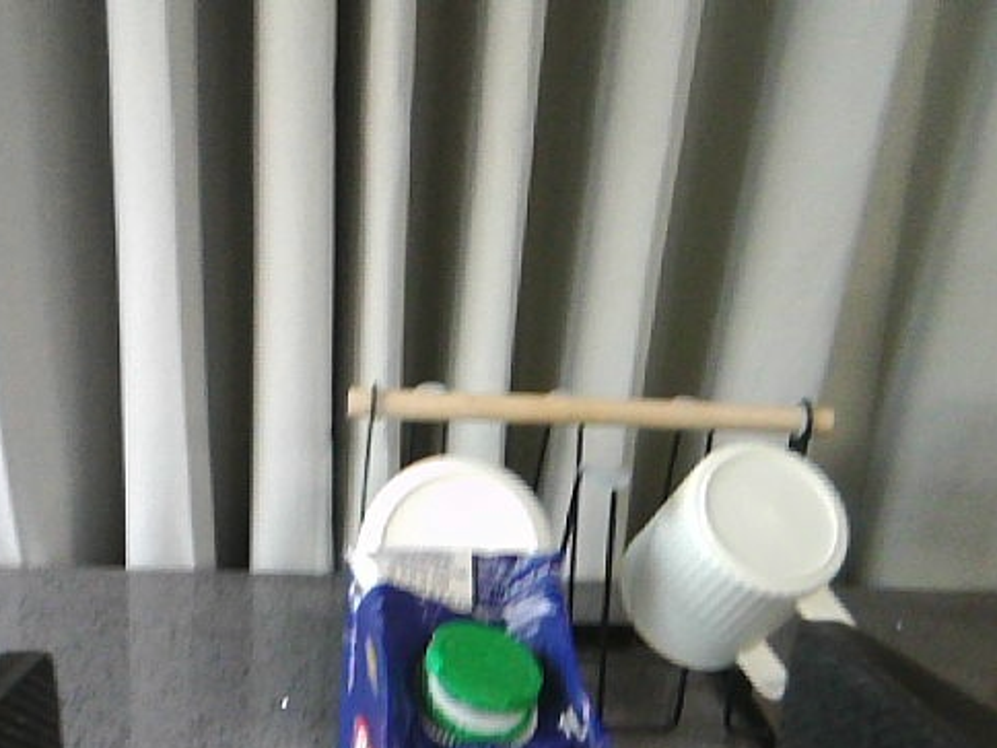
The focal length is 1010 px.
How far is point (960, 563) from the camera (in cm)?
73.5
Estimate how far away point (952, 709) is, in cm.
8.1
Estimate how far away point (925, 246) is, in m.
0.663
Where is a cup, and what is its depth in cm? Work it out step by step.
Location: (748, 536)
Edge pixels: (650, 644), (822, 472)
Size in pixels = √((822 - 650)² + (644 - 472)²) = 243 px
Actual size ≈ 11.9 cm
Distance from the camera = focal length × actual size / size in pixels = 1010 × 11.9 / 243 = 49.5 cm
